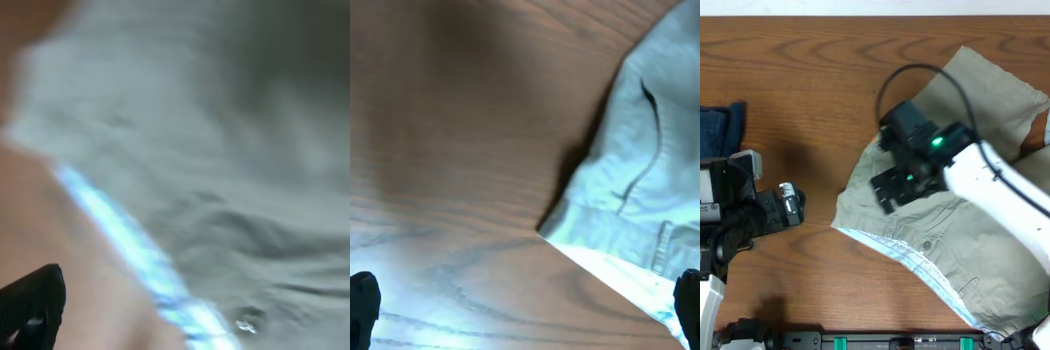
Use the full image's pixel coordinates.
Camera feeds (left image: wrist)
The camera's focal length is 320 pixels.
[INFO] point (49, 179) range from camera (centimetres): 23.0
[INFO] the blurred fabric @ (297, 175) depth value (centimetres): 17.5
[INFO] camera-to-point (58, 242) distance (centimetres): 24.6
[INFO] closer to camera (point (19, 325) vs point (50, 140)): point (19, 325)
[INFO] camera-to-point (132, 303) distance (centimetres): 24.3
